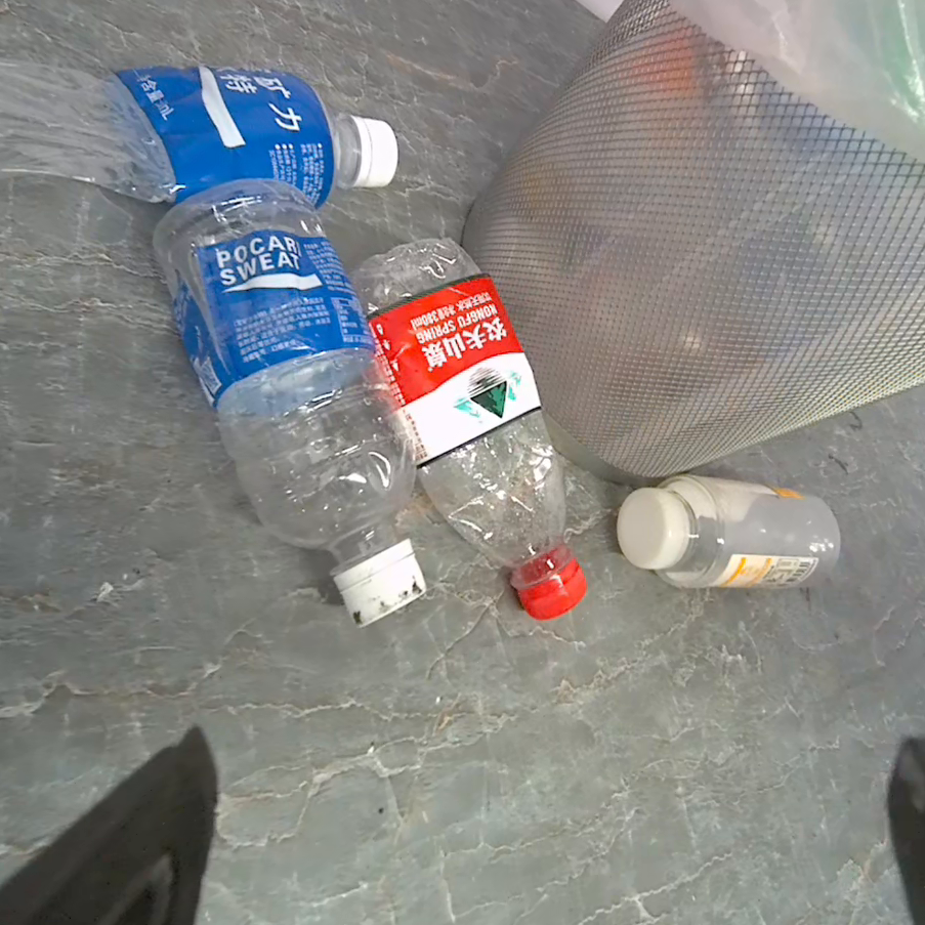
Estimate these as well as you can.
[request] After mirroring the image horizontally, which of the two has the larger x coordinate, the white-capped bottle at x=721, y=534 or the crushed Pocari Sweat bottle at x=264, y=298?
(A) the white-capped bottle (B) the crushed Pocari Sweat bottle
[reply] (B) the crushed Pocari Sweat bottle
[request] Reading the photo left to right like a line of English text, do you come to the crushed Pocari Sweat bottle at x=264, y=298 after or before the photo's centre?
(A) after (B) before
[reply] (B) before
